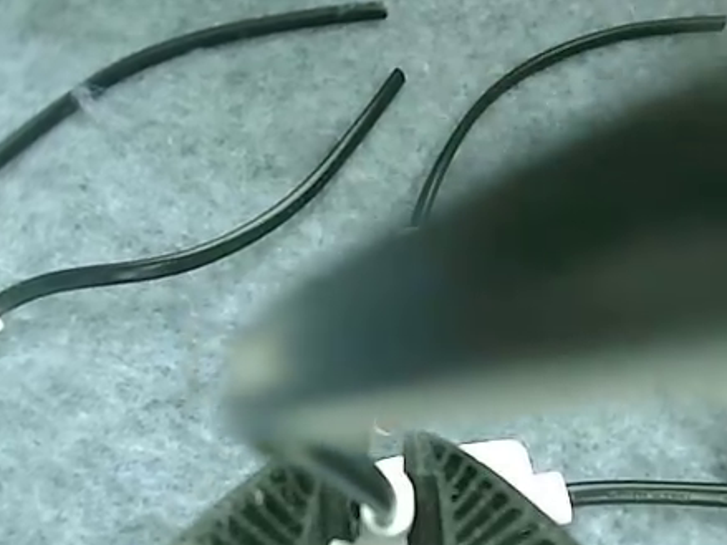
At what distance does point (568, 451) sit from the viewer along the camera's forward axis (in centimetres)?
17.3

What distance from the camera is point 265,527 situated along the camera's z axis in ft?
0.321

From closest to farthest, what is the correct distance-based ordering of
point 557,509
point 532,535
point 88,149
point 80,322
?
point 532,535
point 557,509
point 80,322
point 88,149

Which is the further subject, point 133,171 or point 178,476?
point 133,171

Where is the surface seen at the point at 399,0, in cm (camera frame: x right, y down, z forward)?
(1.1, -8.2, 23.0)

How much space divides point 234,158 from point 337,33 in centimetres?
5.0

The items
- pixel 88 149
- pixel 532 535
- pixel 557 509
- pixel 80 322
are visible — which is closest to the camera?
pixel 532 535

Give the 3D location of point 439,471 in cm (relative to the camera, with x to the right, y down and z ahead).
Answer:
(1.2, 3.1, 11.3)

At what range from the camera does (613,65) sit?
0.711 feet

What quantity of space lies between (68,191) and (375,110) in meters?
0.085

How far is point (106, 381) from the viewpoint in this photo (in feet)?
0.612

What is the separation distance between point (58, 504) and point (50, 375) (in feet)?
0.103

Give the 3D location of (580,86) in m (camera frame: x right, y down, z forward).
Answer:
(0.063, -0.054, 0.214)

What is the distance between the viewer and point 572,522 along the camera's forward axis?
16.7 centimetres

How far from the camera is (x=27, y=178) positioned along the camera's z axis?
21.2 cm

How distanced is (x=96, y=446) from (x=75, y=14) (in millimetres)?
130

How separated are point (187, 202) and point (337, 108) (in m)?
0.049

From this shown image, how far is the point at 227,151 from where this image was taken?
21.1 cm

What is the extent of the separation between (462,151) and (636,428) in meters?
0.087

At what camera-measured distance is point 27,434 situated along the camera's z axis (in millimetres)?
183

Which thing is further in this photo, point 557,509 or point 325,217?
point 325,217

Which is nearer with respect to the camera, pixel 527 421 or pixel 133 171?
pixel 527 421

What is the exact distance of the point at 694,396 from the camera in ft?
0.579
